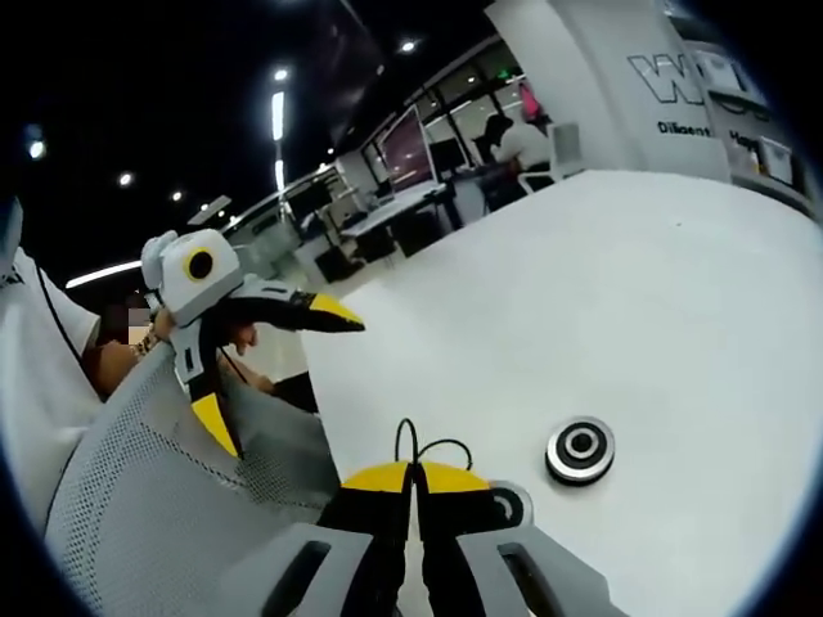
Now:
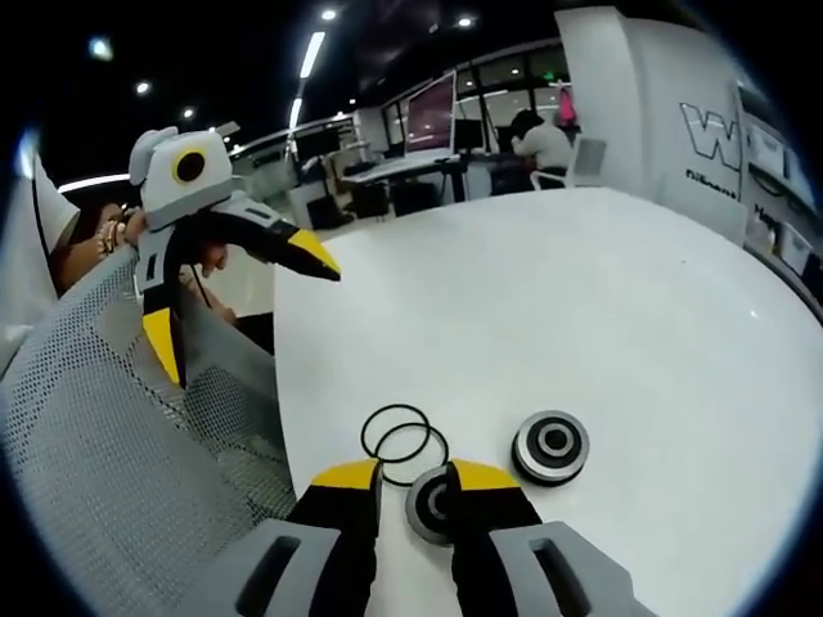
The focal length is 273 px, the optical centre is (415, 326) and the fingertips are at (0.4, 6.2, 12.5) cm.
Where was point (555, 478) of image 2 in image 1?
[585, 478]
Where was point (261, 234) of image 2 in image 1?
[283, 308]
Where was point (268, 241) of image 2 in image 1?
[290, 312]
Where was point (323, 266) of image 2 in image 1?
[347, 322]
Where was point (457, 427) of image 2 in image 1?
[492, 449]
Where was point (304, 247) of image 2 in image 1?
[325, 309]
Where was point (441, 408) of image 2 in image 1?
[477, 432]
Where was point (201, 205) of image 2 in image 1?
[220, 295]
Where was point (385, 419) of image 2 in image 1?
[432, 455]
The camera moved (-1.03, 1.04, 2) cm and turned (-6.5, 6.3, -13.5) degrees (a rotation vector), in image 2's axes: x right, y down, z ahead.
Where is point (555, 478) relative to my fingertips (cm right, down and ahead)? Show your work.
Match in image 1: (585, 478)
Lens distortion: too large to triangulate
Estimated depth ≈ 10.6 cm
Right of the camera ≈ 6.9 cm
Down from the camera ≈ 7.5 cm
From the fingertips = (right, down, depth) - fingertips = (6.9, 7.5, 10.6) - (0.4, 6.2, 12.5) = (6.5, 1.3, -1.9) cm
If I closed now, would that point be between the fingertips? no
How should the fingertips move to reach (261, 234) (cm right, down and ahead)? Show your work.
Match in image 1: (283, 308)
Lens distortion: too large to triangulate
Estimated depth ≈ 16.8 cm
Right of the camera ≈ -11.2 cm
Down from the camera ≈ -6.7 cm
From the fingertips = (right, down, depth) - fingertips = (-11.2, -6.7, 16.8) - (0.4, 6.2, 12.5) = (-11.6, -12.9, 4.3) cm
If I closed now, would that point be between the fingertips? no
